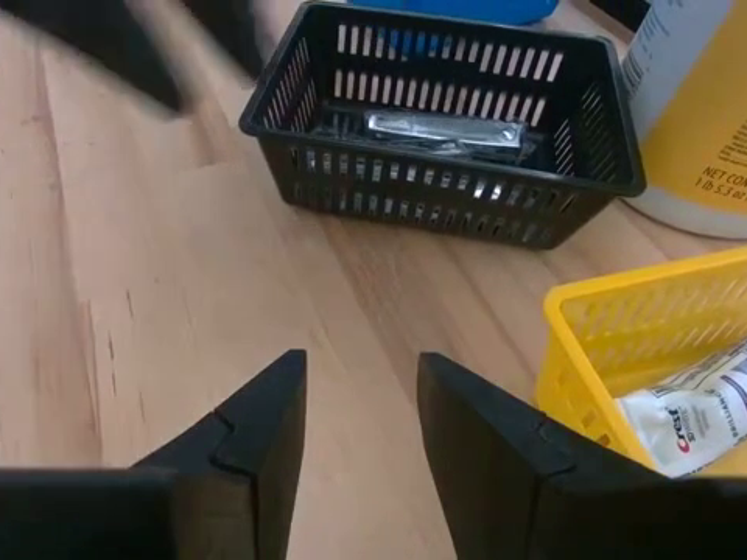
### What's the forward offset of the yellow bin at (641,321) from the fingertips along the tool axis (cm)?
5.8 centimeters

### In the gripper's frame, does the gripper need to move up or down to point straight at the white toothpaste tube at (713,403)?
down

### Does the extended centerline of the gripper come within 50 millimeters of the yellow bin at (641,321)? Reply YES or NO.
NO

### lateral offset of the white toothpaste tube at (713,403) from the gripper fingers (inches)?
4.7 inches to the right

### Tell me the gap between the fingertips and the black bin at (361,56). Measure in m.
0.215 meters

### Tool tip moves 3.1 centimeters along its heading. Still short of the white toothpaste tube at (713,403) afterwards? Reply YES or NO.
YES

